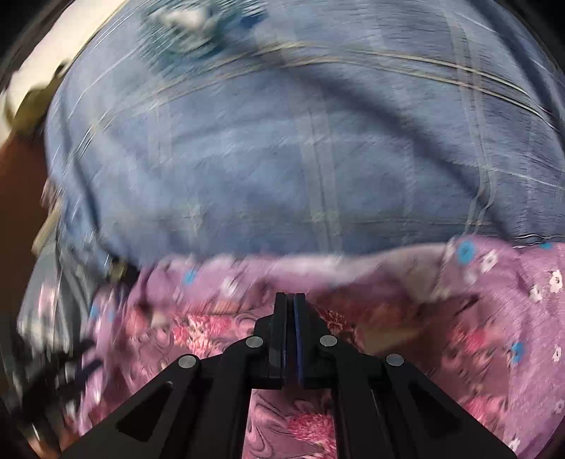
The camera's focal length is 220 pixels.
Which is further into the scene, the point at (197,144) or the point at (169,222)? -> the point at (169,222)
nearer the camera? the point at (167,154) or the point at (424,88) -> The point at (424,88).
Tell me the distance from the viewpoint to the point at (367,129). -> It's 15cm away.
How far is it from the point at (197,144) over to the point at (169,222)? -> Roughly 11cm in a straight line.
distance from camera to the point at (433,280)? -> It's about 15cm away.
